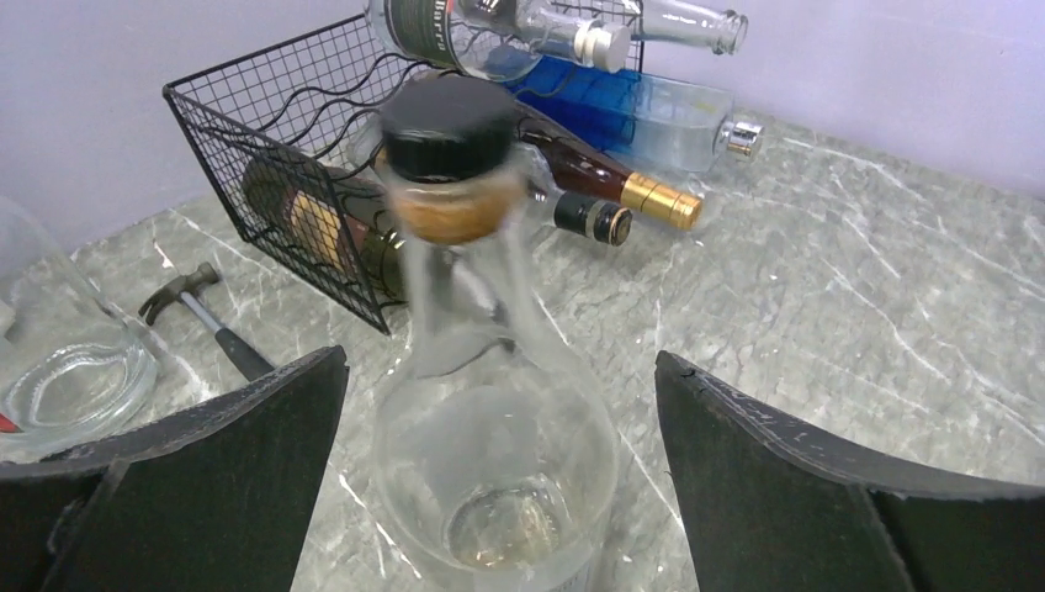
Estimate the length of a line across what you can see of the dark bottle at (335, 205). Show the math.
Physical size ≈ 6.8 cm
Endpoints: (312, 257), (349, 177)
Size in the image = √((349 − 312)² + (257 − 177)²) = 88 px
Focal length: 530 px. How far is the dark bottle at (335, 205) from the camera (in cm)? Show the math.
Distance = focal length × physical size / size in the image = 530 × 6.8 / 88 = 41.0 cm
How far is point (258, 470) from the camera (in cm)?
9.9
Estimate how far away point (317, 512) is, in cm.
30.9
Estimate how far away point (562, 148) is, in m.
0.480
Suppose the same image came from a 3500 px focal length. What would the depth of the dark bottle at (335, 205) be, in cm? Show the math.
Distance = focal length × physical size / size in the image = 3500 × 6.8 / 88 = 270.5 cm
